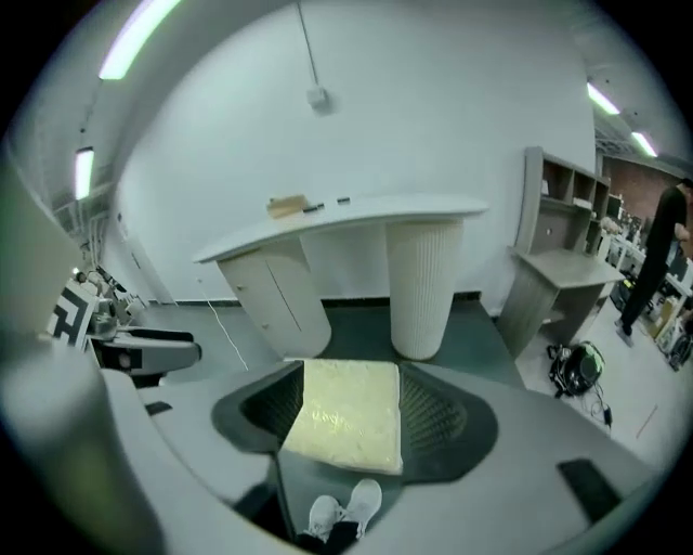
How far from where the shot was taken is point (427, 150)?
640 mm

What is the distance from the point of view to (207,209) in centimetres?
100.8

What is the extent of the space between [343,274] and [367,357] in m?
0.545

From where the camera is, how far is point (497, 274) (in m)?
0.884

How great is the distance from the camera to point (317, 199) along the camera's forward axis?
879mm

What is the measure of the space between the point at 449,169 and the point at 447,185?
3.38 inches

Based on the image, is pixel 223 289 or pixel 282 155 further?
pixel 223 289

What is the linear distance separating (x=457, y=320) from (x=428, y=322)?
465 millimetres

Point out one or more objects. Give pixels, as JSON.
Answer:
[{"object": "stool", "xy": [347, 412]}, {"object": "table", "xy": [357, 217]}]

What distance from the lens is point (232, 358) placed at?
40.86 inches

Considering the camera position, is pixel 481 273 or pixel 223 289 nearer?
pixel 481 273

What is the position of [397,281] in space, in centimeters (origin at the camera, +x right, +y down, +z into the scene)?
(19.3, 1.2, 60.0)

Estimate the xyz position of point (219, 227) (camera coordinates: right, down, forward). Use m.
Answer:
(-1.016, -0.408, 1.079)

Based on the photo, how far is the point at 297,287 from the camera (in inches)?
28.31

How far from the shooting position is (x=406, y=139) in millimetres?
633

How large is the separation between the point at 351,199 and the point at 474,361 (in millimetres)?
1086

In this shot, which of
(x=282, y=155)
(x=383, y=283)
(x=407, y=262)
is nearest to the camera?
(x=407, y=262)

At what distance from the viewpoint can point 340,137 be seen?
67.6 centimetres
